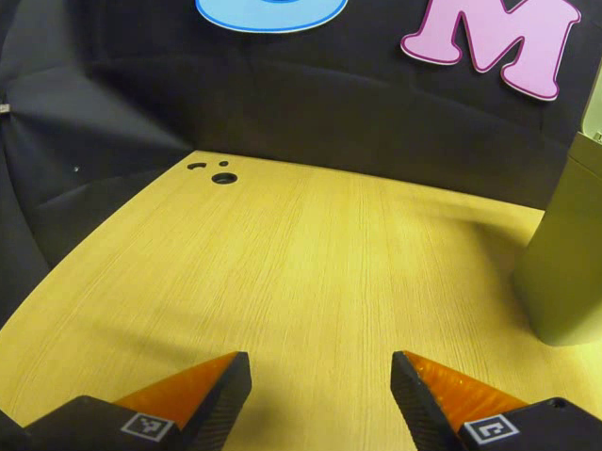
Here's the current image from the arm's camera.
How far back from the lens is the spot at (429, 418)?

83 mm

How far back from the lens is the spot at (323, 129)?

604 mm

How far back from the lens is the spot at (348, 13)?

410 mm

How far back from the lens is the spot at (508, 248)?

500 mm

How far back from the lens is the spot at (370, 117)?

564 mm

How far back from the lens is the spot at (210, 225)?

477 mm

